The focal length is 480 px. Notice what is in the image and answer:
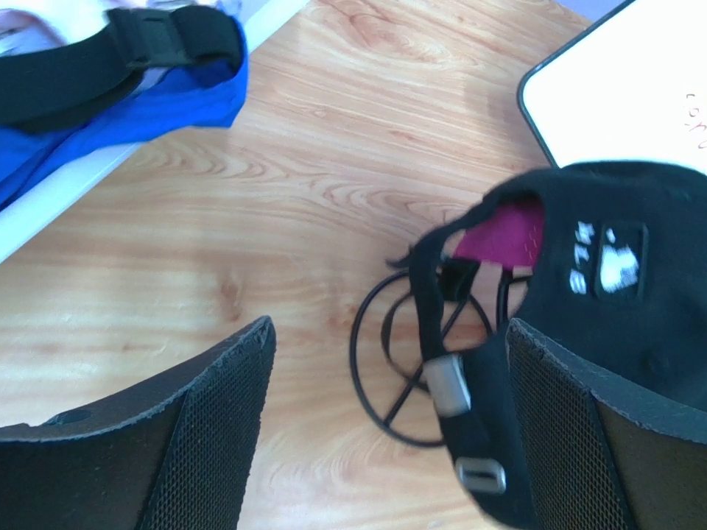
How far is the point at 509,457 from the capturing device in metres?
0.175

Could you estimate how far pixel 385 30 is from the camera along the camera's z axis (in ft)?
1.499

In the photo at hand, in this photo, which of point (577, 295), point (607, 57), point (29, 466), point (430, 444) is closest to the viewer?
point (29, 466)

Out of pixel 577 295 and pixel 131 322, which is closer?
pixel 577 295

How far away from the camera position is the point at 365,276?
382 millimetres

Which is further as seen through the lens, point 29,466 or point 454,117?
point 454,117

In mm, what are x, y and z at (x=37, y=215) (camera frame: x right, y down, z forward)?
(-125, -20, 199)

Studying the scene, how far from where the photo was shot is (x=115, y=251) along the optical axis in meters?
0.307

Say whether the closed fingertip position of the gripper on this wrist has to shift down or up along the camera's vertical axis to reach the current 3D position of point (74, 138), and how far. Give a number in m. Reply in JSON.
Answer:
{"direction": "up", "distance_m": 0.071}

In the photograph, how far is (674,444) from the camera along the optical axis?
58 millimetres

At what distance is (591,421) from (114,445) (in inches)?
3.05

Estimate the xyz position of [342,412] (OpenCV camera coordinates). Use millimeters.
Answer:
(-7, 107, 346)

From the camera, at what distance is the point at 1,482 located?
5.2cm

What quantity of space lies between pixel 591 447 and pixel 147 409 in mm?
78

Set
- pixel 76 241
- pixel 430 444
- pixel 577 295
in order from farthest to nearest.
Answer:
pixel 430 444, pixel 76 241, pixel 577 295

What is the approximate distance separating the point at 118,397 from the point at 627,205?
18.5cm

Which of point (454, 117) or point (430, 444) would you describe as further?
point (454, 117)

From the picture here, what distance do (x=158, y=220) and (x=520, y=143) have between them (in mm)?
374

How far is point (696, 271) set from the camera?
167mm

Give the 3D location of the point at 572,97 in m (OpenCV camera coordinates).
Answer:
(0.210, -0.160, 0.440)

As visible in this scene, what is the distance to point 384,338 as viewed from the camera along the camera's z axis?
1.229 ft

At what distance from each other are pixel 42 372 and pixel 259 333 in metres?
0.205

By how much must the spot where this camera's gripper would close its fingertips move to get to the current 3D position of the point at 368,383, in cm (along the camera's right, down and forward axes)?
(0.1, 6.9, 21.2)

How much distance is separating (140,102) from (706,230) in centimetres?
22.6

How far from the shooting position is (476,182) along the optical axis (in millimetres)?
464

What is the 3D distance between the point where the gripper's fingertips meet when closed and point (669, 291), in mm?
107

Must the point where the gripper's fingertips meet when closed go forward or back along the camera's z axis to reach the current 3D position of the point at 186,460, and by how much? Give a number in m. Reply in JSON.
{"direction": "back", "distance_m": 0.059}
